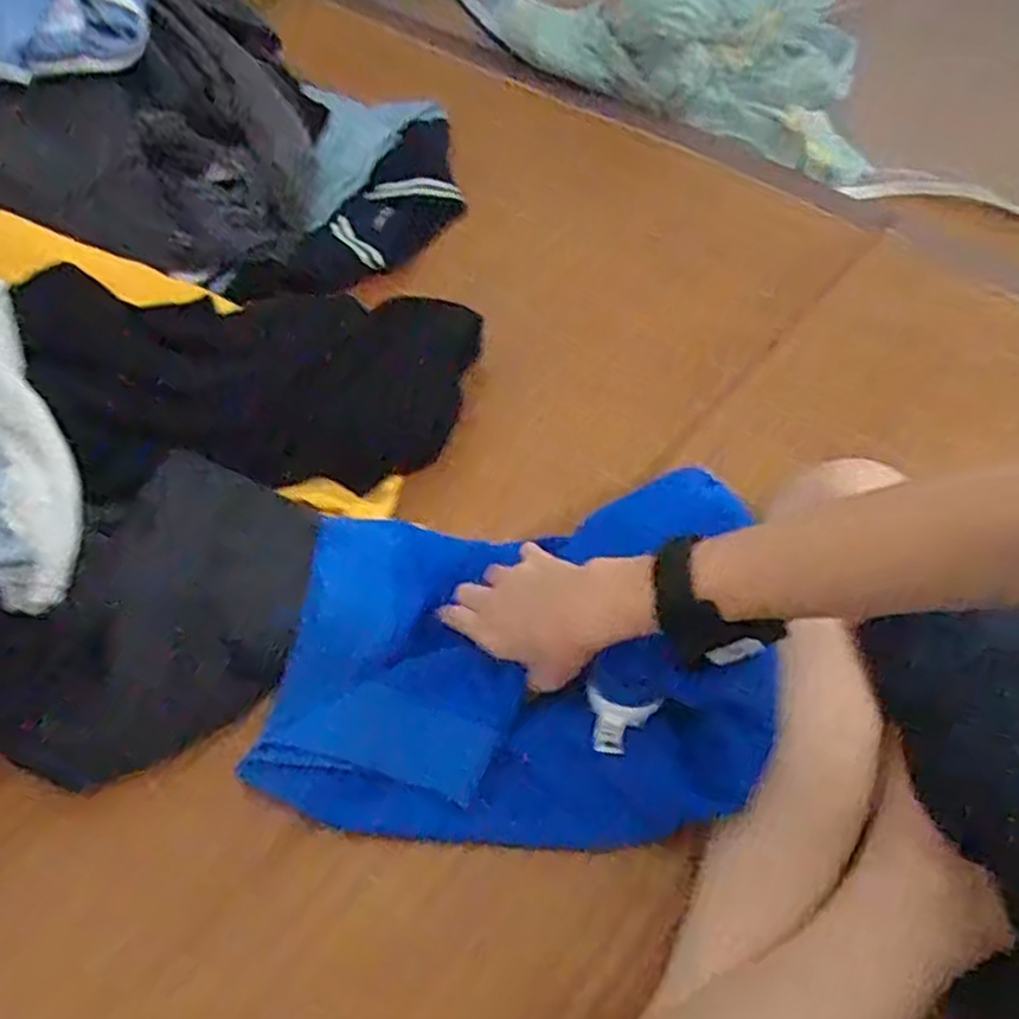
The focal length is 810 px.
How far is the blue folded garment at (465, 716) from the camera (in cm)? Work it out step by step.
Edge pixels: (237, 767), (775, 688)
Physical span ≈ 40.9 cm
Span in the image = √((775 - 237)² + (767 - 688)²) = 544 px
Distance = focal length × physical span / span in the image = 810 × 40.9 / 544 = 60.9 cm
